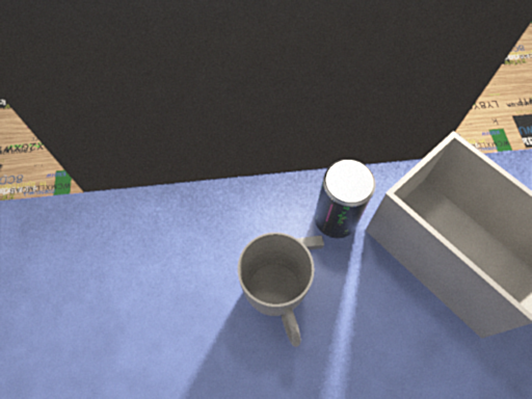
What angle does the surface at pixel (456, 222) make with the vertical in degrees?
90 degrees
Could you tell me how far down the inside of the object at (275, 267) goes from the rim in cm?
10.1 cm
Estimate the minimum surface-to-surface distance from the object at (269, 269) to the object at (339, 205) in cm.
6.4 cm
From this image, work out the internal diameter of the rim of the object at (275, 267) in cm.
8.5 cm
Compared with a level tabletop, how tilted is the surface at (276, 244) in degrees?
87 degrees
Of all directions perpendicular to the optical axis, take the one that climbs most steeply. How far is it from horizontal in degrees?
26 degrees
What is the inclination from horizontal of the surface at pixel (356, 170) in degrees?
1 degree
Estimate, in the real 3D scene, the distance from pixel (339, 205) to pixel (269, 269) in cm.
14.7 cm
